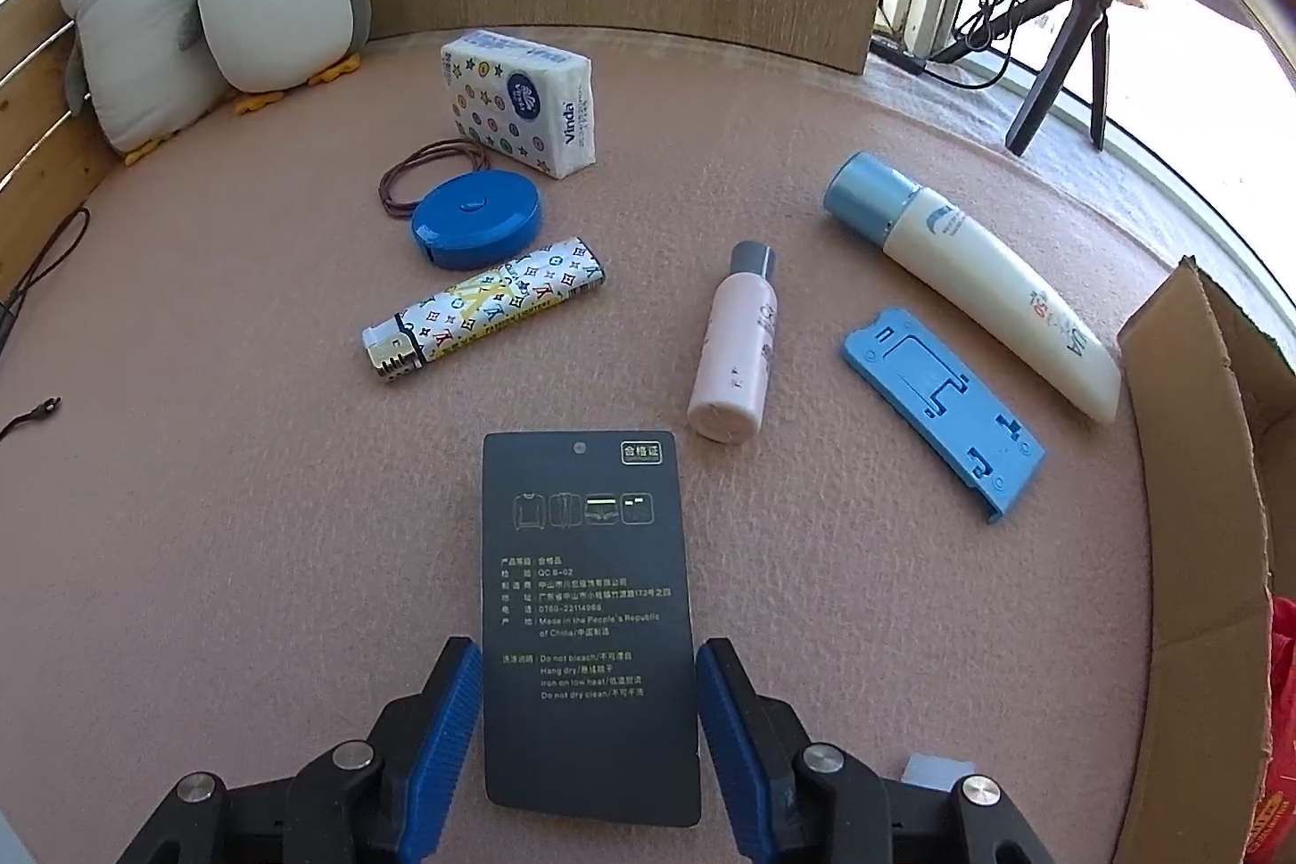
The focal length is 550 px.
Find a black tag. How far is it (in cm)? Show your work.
Pixel: (590, 698)
Edge pixels: (484, 631), (690, 627)
Apparent size = sqrt((690 - 484)^2 + (631 - 627)^2) = 206 px
Actual size: about 4.5 cm
Distance = focal length * actual size / apparent size = 550 * 4.5 / 206 = 12.0 cm
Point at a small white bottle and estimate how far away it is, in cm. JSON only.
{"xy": [729, 391], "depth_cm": 13.6}
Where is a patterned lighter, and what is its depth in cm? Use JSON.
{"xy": [540, 279], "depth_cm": 16.6}
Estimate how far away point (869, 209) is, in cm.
16.0
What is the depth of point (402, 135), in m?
0.226
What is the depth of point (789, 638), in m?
0.133
